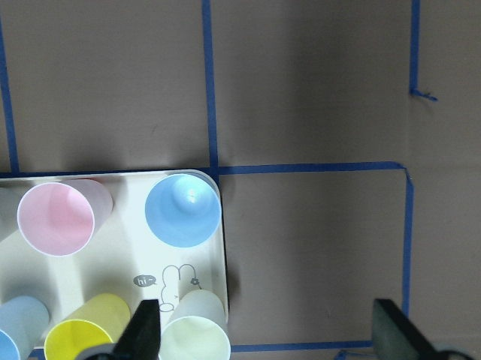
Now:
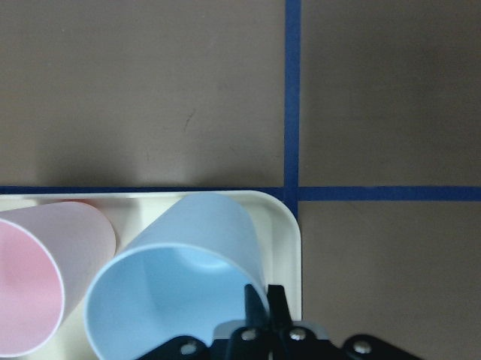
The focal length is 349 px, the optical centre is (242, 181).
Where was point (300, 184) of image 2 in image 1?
[219, 165]
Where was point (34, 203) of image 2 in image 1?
[60, 182]
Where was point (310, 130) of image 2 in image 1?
[222, 134]
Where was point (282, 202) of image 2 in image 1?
[209, 175]
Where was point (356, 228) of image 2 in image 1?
[251, 189]
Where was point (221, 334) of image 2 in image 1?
moved
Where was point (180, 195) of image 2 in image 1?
[150, 173]
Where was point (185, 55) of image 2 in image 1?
[150, 94]
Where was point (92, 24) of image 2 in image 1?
[95, 76]
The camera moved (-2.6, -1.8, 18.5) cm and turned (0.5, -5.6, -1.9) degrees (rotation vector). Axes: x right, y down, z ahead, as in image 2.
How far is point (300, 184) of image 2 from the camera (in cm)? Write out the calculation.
In image 1: (219, 165)
Lens distortion: small
Without the rotation = (219, 165) rotated by (-0.5, 5.6, 1.9) degrees = (254, 168)
Shift in x = 254 − 300 = -46 px
Pixels from centre = 254 − 242 = 12 px
Depth = (focal length × move right − pixels from centre × move ahead) ÷ shift = (349 × (-2.6) − 12 × 18.5) ÷ (-46) = (-907.4 − 222) ÷ (-46) = -1129.4 ÷ (-46) = 24.6 cm
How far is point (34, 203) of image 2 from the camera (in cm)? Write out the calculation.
In image 1: (60, 182)
Lens distortion: small
Without the rotation = (60, 182) rotated by (-0.5, 5.6, 1.9) degrees = (101, 180)
Shift in x = 101 − 34 = 67 px
Pixels from centre = 101 − 242 = -141 px
Depth = (focal length × move right − pixels from centre × move ahead) ÷ shift = (349 × (-2.6) − (-141) × 18.5) ÷ 67 = (-907.4 − (-2608.5)) ÷ 67 = 1701.1 ÷ 67 = 25.4 cm
